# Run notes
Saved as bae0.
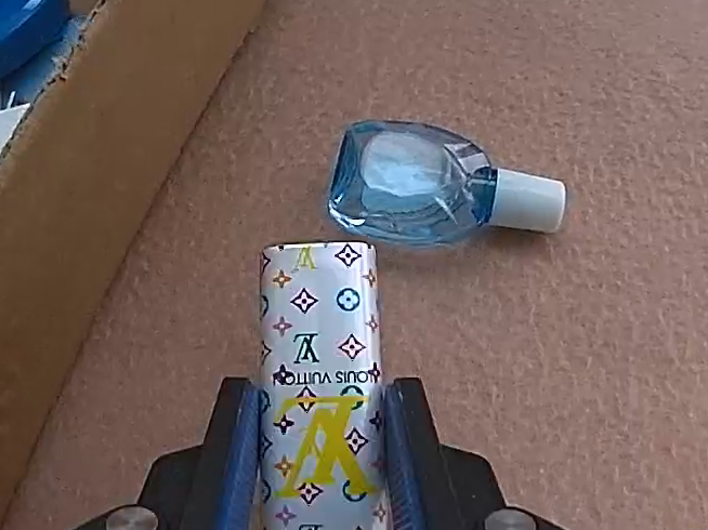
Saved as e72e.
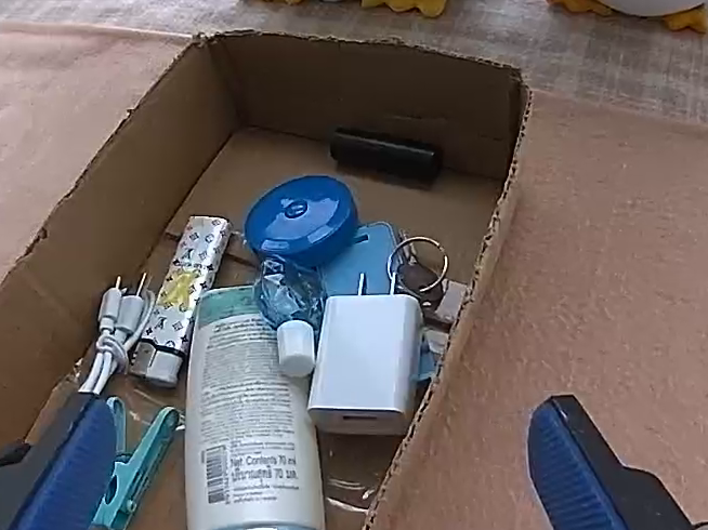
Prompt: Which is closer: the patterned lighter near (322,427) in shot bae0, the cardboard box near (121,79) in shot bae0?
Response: The patterned lighter is closer to the camera.

